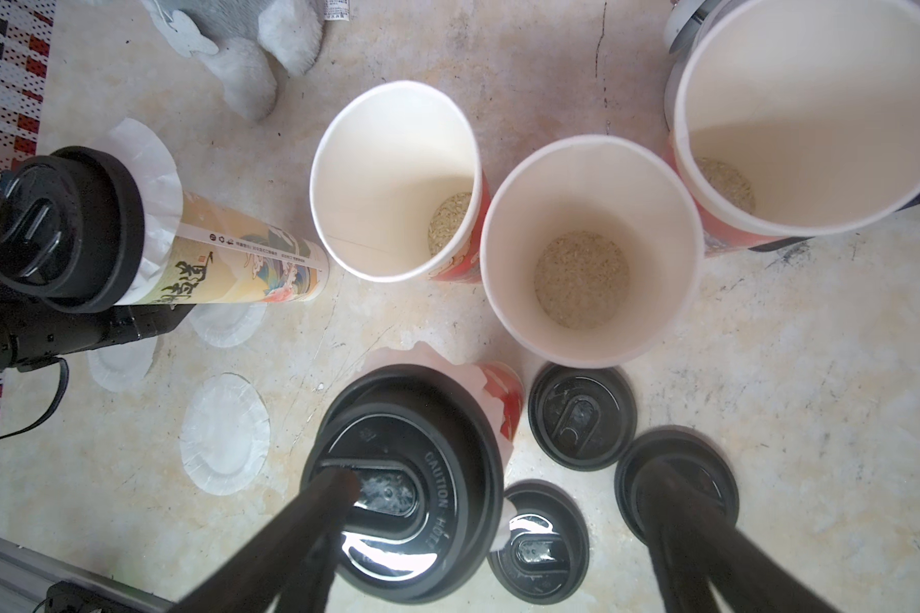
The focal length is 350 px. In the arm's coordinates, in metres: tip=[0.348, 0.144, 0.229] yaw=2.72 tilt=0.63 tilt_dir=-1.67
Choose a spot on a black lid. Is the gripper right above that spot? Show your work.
Black lid: pixel (581, 402)
Going straight down, the gripper lands at: (546, 398)
Offset right in the picture ≈ 0.029 m
Offset up in the picture ≈ -0.003 m
Picture right, in the arm's axes = (cos(yaw), sin(yaw)) = (cos(2.72), sin(2.72)) = (-0.912, 0.409)
Picture up, in the arm's axes = (-sin(yaw), cos(yaw)) = (-0.409, -0.912)
Move = offset right * picture right + offset up * picture up = 0.029 * (-0.912, 0.409) + (-0.003) * (-0.409, -0.912) = (-0.025, 0.015) m
New position = tip + move = (0.348, 0.144) + (-0.025, 0.015) = (0.323, 0.159) m
Distance to move = sqrt((-0.025)^2 + 0.015^2) = 0.029 m
Lined up (within 0.02 m)? 0.029 >= 0.02, so no
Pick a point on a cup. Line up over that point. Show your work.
Cup: pixel (595, 176)
Going straight down, the gripper lands at: (546, 398)
Offset right in the picture ≈ 0.034 m
Offset up in the picture ≈ 0.112 m
Picture right, in the arm's axes = (cos(yaw), sin(yaw)) = (cos(2.72), sin(2.72)) = (-0.912, 0.409)
Picture up, in the arm's axes = (-sin(yaw), cos(yaw)) = (-0.409, -0.912)
Move = offset right * picture right + offset up * picture up = 0.034 * (-0.912, 0.409) + 0.112 * (-0.409, -0.912) = (-0.077, -0.088) m
New position = tip + move = (0.348, 0.144) + (-0.077, -0.088) = (0.271, 0.056) m
Distance to move = sqrt((-0.077)^2 + (-0.088)^2) = 0.117 m
Lined up already (within 0.02 m)? 0.117 >= 0.02, so no
